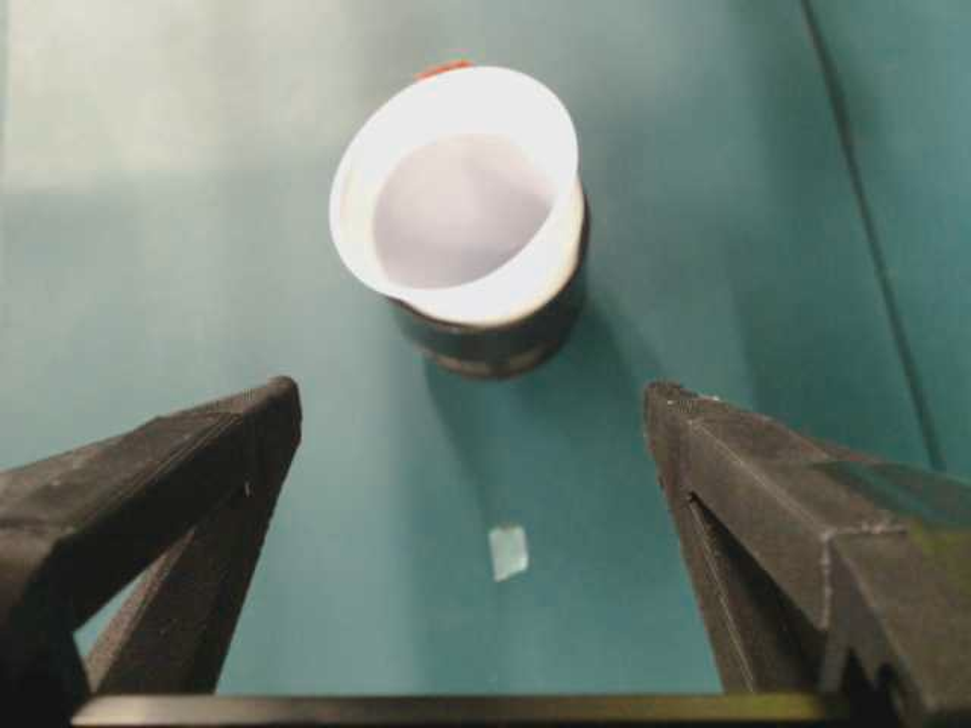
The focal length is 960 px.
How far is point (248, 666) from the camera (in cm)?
32.6
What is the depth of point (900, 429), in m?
0.33
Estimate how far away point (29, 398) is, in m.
0.36
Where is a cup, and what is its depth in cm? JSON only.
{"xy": [460, 219], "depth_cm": 32.0}
